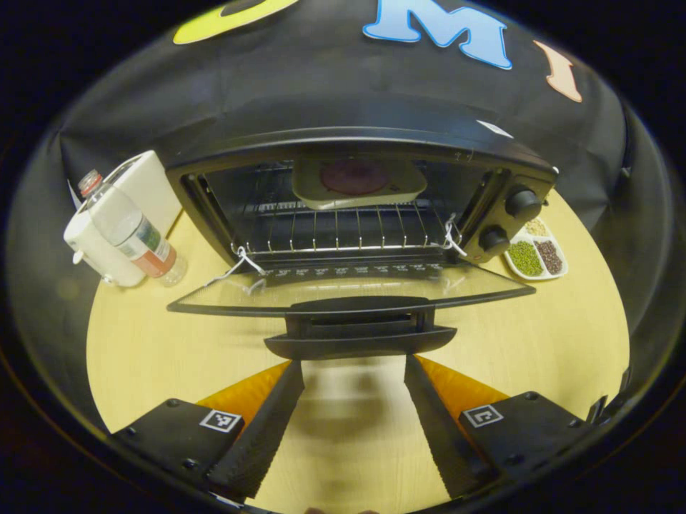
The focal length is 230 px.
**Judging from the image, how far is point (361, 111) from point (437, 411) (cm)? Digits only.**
26.1

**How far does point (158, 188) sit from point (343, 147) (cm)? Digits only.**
39.0

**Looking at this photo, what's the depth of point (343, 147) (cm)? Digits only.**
14.0

